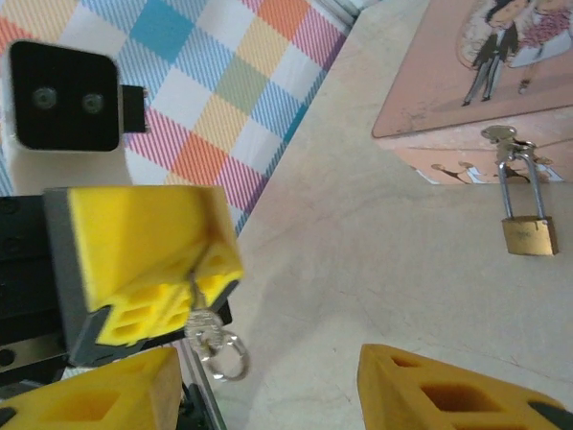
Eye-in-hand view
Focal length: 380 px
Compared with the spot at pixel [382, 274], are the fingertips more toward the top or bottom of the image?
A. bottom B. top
A
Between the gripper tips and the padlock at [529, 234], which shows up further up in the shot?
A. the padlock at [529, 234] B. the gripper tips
A
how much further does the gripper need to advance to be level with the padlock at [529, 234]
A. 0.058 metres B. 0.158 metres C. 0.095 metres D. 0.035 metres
B
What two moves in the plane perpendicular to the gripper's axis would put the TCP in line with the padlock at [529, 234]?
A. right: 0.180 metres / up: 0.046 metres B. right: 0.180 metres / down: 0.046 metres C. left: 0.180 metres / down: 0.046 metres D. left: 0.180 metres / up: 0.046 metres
B
